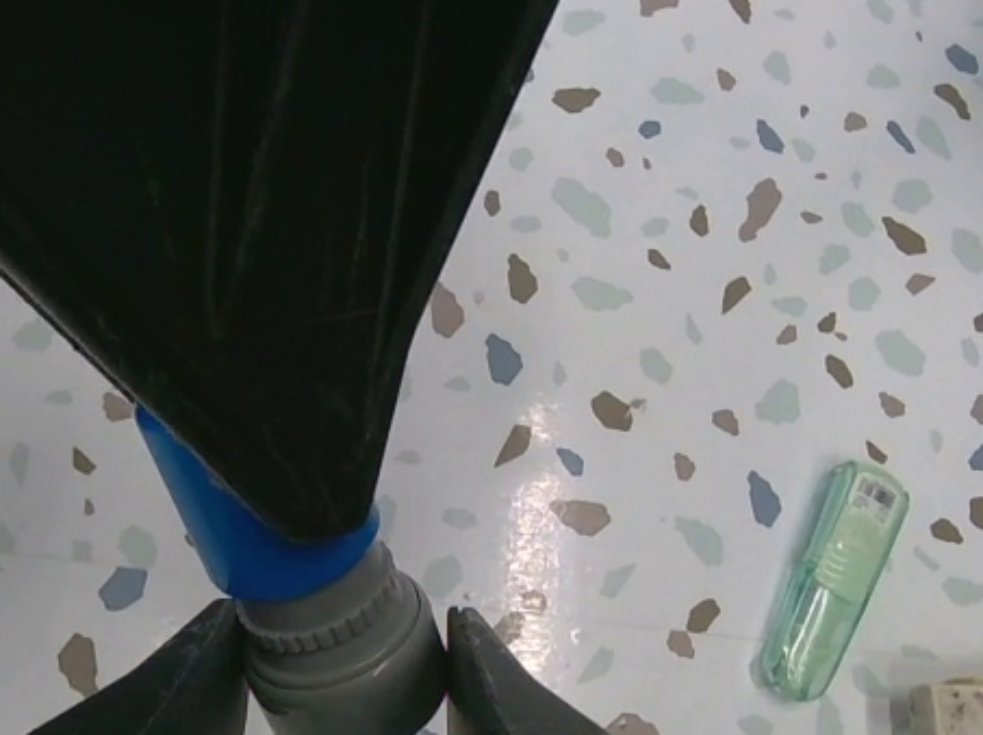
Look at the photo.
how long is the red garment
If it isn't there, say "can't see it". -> can't see it
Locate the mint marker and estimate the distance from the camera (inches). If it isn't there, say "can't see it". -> (834, 579), 10.9 in
